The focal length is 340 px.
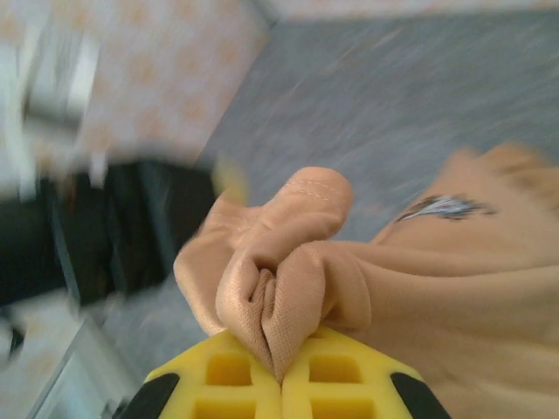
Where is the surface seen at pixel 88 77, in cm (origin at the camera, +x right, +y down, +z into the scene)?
(-31.2, -20.8, 54.2)

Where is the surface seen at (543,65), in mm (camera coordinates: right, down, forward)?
(295, -160, 383)

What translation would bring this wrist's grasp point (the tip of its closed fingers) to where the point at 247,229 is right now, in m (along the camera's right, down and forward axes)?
(-0.013, -0.027, 0.030)

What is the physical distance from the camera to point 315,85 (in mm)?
567

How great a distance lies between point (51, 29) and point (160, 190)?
1.670ft

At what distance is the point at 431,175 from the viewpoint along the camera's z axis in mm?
405

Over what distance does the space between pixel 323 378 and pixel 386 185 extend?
0.38m

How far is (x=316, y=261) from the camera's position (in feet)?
0.29

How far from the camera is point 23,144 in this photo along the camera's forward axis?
0.51 metres

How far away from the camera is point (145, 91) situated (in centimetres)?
61.3

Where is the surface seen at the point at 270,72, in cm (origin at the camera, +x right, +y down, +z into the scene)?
(-2.4, -25.6, 64.8)

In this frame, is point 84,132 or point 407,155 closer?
point 407,155

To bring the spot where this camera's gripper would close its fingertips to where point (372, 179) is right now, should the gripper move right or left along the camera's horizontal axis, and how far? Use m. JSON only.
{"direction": "right", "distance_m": 0.116}

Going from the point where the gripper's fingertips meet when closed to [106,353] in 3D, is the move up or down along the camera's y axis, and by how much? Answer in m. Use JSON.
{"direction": "down", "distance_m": 0.224}

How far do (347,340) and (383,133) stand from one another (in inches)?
16.70

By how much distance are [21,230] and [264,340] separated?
11.7 centimetres

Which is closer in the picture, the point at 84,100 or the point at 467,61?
the point at 467,61

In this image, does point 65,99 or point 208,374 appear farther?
point 65,99

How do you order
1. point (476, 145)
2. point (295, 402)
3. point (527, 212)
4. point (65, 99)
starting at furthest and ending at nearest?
point (65, 99) → point (476, 145) → point (527, 212) → point (295, 402)

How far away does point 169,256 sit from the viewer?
0.15 meters

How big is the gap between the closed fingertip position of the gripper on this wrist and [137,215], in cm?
9.2

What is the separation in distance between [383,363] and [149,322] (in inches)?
22.98

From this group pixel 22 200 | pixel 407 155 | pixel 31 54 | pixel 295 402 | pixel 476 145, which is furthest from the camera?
pixel 31 54

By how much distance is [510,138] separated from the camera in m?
0.37

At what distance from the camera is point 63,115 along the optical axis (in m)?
0.53

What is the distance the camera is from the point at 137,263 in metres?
0.15

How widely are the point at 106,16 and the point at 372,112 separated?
44.2 cm
